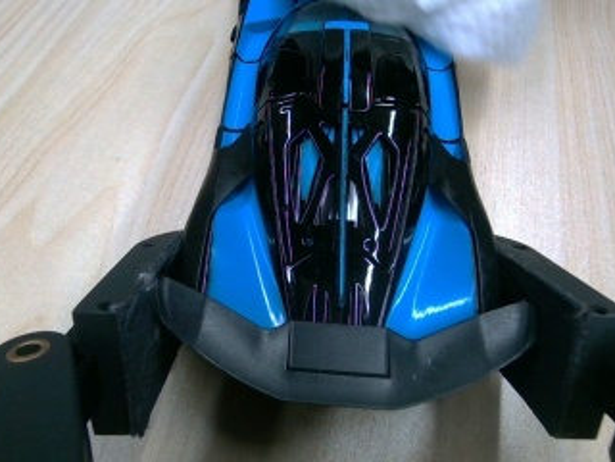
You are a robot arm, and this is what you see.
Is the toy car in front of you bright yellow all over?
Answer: No, it's blue and black.
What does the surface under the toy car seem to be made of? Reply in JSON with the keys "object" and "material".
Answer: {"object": "surface under the toy car", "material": "wood or wood-effect laminate"}
What's the depth to the car near (344, 174)? [centimeters]
Answer: 8.0
Where along the depth axis is pixel (435, 414), counting from the camera? [centimeters]
Answer: 9.7
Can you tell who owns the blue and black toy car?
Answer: No, I can't tell from the photo who owns it.
